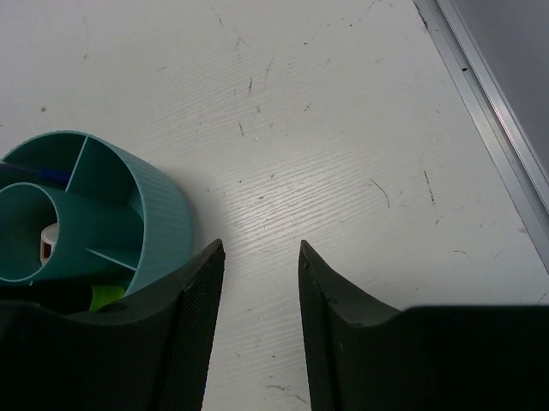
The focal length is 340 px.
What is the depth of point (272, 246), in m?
0.30
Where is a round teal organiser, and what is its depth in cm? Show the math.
Location: (121, 214)
Edges: (90, 281), (101, 141)
Span in pixels = sqrt((101 - 90)^2 + (281 - 141)^2) = 140 px
True span ≈ 10.6 cm
Depth = focal length * true span / span in pixels = 340 * 10.6 / 140 = 25.7 cm
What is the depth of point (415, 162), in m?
0.28
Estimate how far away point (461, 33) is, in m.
0.31
